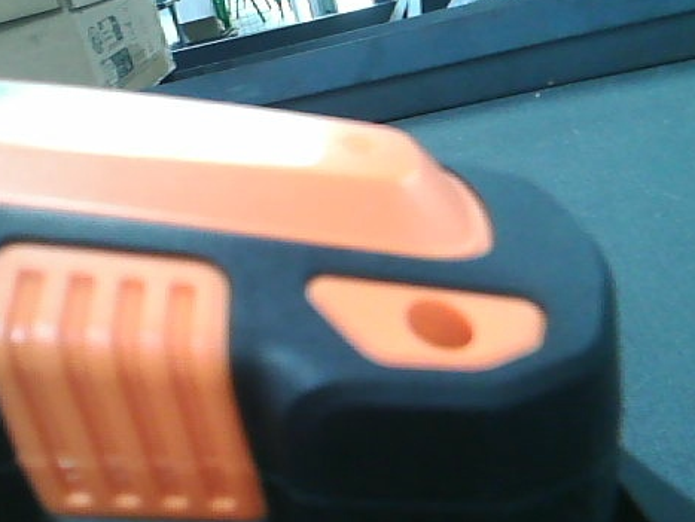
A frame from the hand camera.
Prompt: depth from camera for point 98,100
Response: Approximately 0.089 meters

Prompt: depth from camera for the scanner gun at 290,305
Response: Approximately 0.064 meters

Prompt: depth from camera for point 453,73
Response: Approximately 0.660 meters

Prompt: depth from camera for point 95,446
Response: Approximately 0.063 meters

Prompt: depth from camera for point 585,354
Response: Approximately 0.062 meters

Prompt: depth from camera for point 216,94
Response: Approximately 0.701 meters

